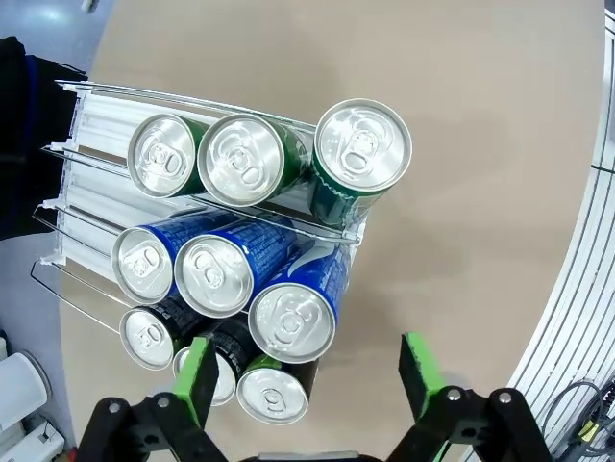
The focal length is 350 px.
Prompt: Which of pixel x=26, y=320 and the tilted green can at x=355, y=164 is the camera farther from?
1: the tilted green can at x=355, y=164 2: pixel x=26, y=320
Response: 2

Prompt: I need to know which is nearer the camera, pixel x=425, y=425 or pixel x=267, y=350.
1: pixel x=267, y=350 2: pixel x=425, y=425
Response: 2

Prompt: I'd like the distance from the camera to pixel x=40, y=368.
1: 1636 millimeters 2: 920 millimeters
Response: 1

Prompt: Report the depth value at pixel x=209, y=48.
1: 315 millimeters 2: 159 millimeters
Response: 1

